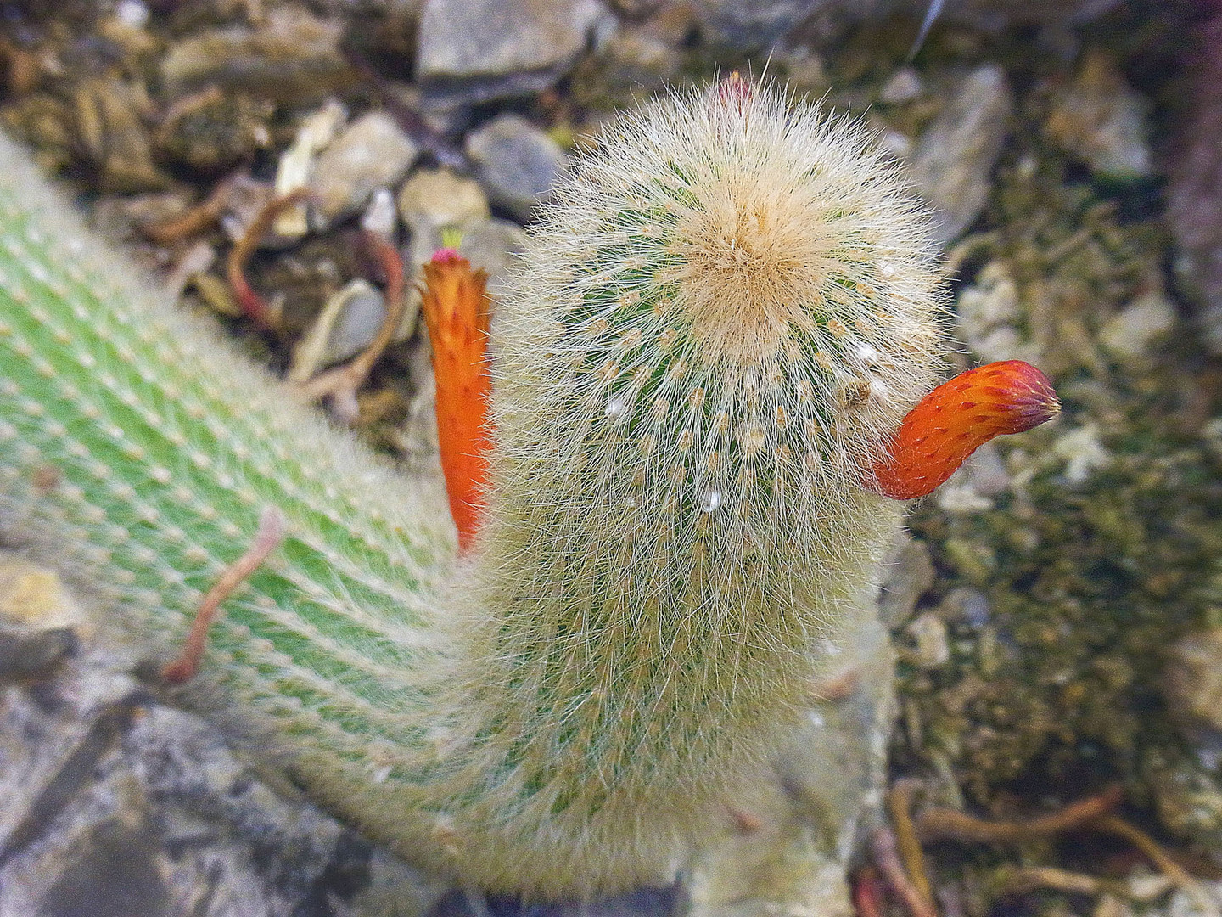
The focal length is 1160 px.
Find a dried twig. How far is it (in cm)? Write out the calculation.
Location: (1014, 830)
Endpoints: (916, 830), (1119, 801)
Span in the image = √((1119 - 916)² + (830 - 801)²) = 205 px
Real span ≈ 3.6 cm
Depth = focal length · real span / span in the image = 1160 · 3.6 / 205 = 20.4 cm
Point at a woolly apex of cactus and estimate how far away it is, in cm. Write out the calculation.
Location: (735, 279)
Endpoints: (533, 242), (940, 319)
Span in the image = √((940 - 533)² + (319 - 242)²) = 414 px
Real span ≈ 4.8 cm
Depth = focal length · real span / span in the image = 1160 · 4.8 / 414 = 13.4 cm
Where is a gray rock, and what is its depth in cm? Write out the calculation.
Location: (963, 149)
Endpoints: (938, 239), (991, 64)
Span in the image = √((991 - 938)² + (239 - 64)²) = 183 px
Real span ≈ 3.7 cm
Depth = focal length · real span / span in the image = 1160 · 3.7 / 183 = 23.5 cm
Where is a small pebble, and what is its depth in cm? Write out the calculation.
Location: (361, 165)
Endpoints: (318, 207), (400, 127)
Span in the image = √((400 - 318)² + (207 - 127)²) = 115 px
Real span ≈ 2.5 cm
Depth = focal length · real span / span in the image = 1160 · 2.5 / 115 = 25.2 cm
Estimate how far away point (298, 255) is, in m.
0.254
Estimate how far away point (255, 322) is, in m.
0.249
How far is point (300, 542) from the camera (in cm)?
18.7
